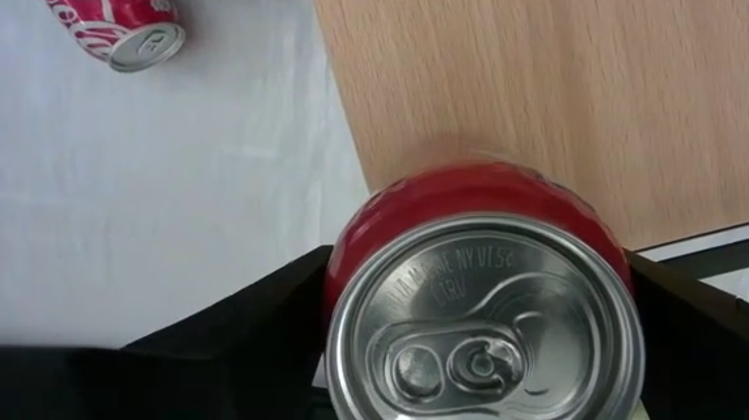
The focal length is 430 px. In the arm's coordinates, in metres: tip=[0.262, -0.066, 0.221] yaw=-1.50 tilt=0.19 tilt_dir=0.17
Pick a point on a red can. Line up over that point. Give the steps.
Red can: at (483, 296)
Spot straight below the gripper: (461, 262)
Gap right in the image ≈ 0.001 m
Gap up in the image ≈ 0.006 m, after correcting for the viewing angle (in raw pixels, the point is below the landing spot)
Image right, in the arm's axes = (cos(yaw), sin(yaw)) = (cos(-1.50), sin(-1.50)) = (0.071, -0.997)
Image up, in the arm's axes = (-sin(yaw), cos(yaw)) = (0.997, 0.071)
Move = gap right × image right + gap up × image up = 0.001 × (0.071, -0.997) + 0.006 × (0.997, 0.071) = (0.006, -0.001) m
Target = tip + move = (0.262, -0.066) + (0.006, -0.001) = (0.268, -0.067) m
Distance to move = √(0.006² + (-0.001)²) = 0.006 m
Already lined up (within 0.02 m)? 0.006 < 0.02, so yes
